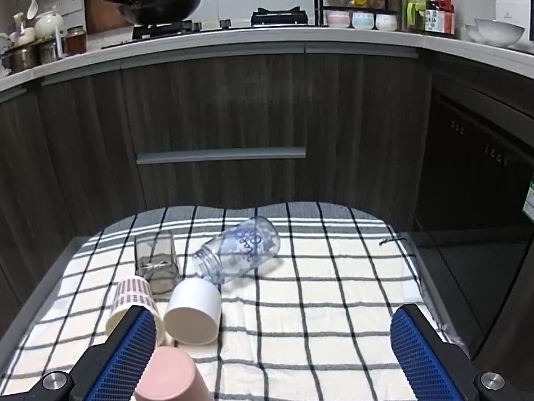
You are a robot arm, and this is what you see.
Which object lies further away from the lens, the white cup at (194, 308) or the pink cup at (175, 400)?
the white cup
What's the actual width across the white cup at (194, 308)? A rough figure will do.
roughly 6 centimeters
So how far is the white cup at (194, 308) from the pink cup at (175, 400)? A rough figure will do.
roughly 15 centimeters
